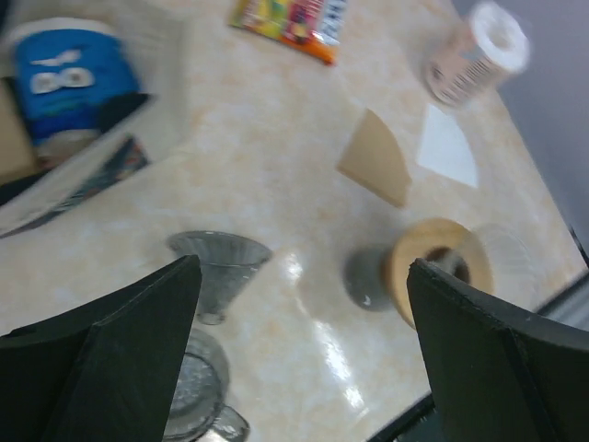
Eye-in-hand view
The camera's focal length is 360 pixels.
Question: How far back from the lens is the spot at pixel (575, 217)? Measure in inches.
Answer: It's roughly 25.7in from the lens.

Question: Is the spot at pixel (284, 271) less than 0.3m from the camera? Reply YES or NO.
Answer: NO

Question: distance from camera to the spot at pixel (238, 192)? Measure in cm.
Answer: 45.4cm, roughly.

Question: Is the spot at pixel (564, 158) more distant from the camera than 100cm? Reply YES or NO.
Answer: NO

